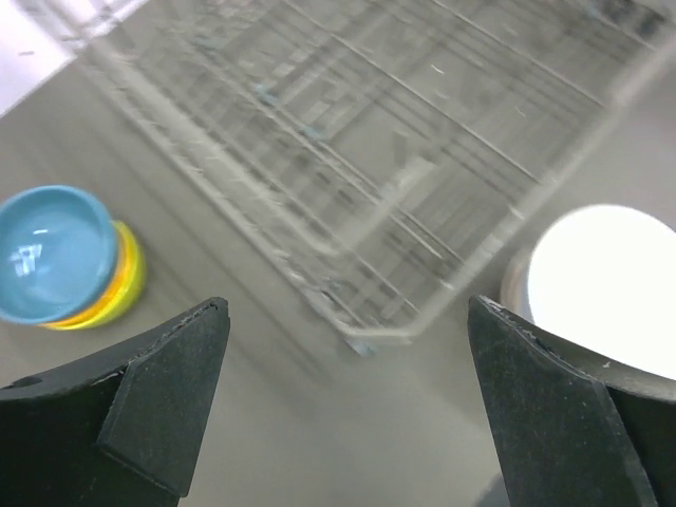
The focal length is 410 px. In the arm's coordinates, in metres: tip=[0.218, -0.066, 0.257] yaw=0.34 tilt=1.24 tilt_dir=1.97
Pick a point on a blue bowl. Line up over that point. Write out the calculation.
Blue bowl: at (57, 231)
Where the gripper would land: (389, 370)
Offset right in the image: about -0.289 m
Offset up in the image: about 0.114 m
Image right, in the arm's axes = (cos(yaw), sin(yaw)) = (cos(0.34), sin(0.34)) = (0.943, 0.333)
Image up, in the arm's axes = (-sin(yaw), cos(yaw)) = (-0.333, 0.943)
Move = offset right * image right + offset up * image up = -0.289 * (0.943, 0.333) + 0.114 * (-0.333, 0.943) = (-0.310, 0.011) m
Target = tip + move = (0.218, -0.066) + (-0.310, 0.011) = (-0.092, -0.055) m
Length of the move = sqrt((-0.310)^2 + 0.011^2) = 0.310 m
Lined up before the move (within 0.02 m)? 0.310 >= 0.02, so no
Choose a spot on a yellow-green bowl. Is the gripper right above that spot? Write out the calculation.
Yellow-green bowl: at (128, 295)
Where the gripper would land: (389, 370)
Offset right in the image: about -0.234 m
Offset up in the image: about 0.064 m
Image right, in the arm's axes = (cos(yaw), sin(yaw)) = (cos(0.34), sin(0.34)) = (0.943, 0.333)
Image up, in the arm's axes = (-sin(yaw), cos(yaw)) = (-0.333, 0.943)
Move = offset right * image right + offset up * image up = -0.234 * (0.943, 0.333) + 0.064 * (-0.333, 0.943) = (-0.242, -0.018) m
Target = tip + move = (0.218, -0.066) + (-0.242, -0.018) = (-0.024, -0.084) m
Length of the move = sqrt((-0.242)^2 + (-0.018)^2) = 0.243 m
Lined up (within 0.02 m)? 0.243 >= 0.02, so no
